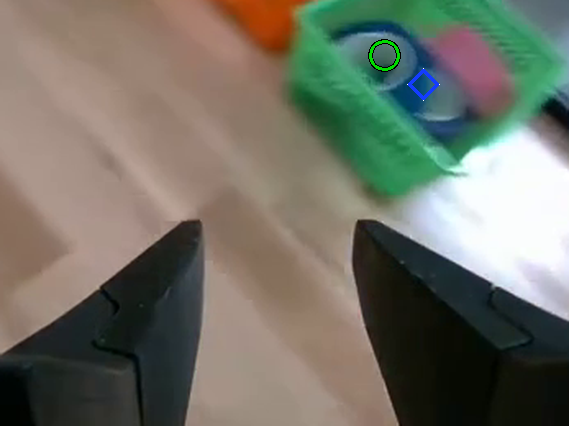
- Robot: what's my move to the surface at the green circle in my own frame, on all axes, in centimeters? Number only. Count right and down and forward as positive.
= [7.1, 0.0, 20.2]
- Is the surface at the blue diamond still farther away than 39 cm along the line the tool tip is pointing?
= Nope.
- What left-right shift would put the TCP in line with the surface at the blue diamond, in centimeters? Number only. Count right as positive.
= 8.7
